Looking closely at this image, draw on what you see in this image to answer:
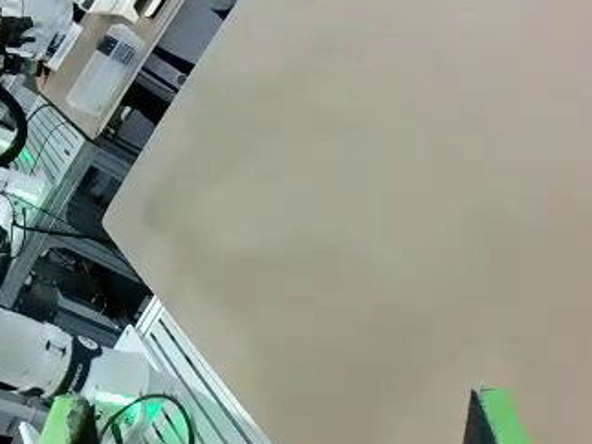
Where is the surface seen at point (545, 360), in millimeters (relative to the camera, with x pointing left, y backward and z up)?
(-183, -455, -100)

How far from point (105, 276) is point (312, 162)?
6.412 feet

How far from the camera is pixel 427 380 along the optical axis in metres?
0.523

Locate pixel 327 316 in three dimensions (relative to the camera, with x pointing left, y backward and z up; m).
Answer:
(-0.031, -0.641, -0.092)

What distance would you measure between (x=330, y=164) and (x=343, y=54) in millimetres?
174

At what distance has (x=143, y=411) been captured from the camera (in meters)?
1.025

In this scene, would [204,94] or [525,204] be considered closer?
[525,204]

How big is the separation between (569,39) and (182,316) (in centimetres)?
55.5

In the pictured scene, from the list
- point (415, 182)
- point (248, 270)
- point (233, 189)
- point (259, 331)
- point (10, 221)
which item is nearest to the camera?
point (415, 182)

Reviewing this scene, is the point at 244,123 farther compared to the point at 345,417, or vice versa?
the point at 244,123

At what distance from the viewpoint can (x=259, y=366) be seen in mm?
678

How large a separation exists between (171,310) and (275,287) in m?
0.197

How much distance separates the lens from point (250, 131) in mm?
910

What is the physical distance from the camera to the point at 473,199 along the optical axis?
57.4cm

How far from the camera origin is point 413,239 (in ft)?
1.980

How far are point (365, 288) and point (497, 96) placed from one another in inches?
8.77

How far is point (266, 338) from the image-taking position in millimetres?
688

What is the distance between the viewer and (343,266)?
25.85 inches

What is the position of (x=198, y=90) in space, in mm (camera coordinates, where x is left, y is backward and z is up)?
(164, -1104, 224)

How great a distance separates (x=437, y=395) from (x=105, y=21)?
2.080 meters

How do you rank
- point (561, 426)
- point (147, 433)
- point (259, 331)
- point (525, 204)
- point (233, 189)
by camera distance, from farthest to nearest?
1. point (147, 433)
2. point (233, 189)
3. point (259, 331)
4. point (525, 204)
5. point (561, 426)

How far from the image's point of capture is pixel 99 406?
3.263 ft
